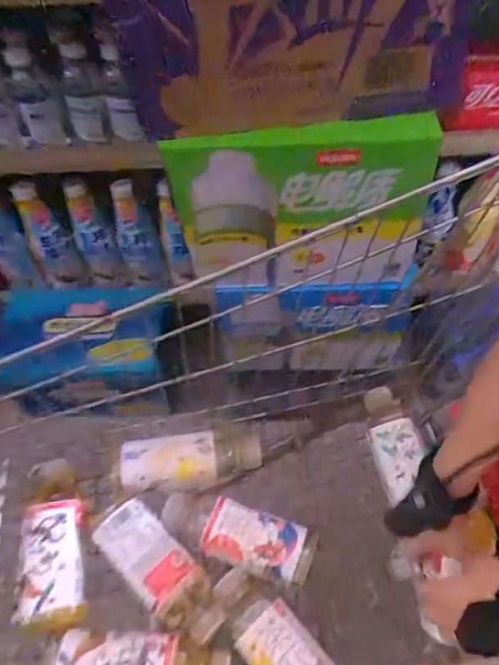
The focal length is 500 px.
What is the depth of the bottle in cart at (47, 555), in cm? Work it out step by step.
Edge pixels: (54, 459), (49, 631)
Real size: about 19.3 cm
Size in pixels = sqrt((54 - 49)^2 + (631 - 459)^2) = 172 px
Distance from the camera = focal length * real size / size in pixels = 500 * 19.3 / 172 = 56.1 cm
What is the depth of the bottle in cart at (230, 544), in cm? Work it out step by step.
Edge pixels: (163, 507), (311, 562)
Real size: about 18.4 cm
Size in pixels = sqrt((311 - 163)^2 + (562 - 507)^2) = 158 px
Distance from the camera = focal length * real size / size in pixels = 500 * 18.4 / 158 = 58.2 cm
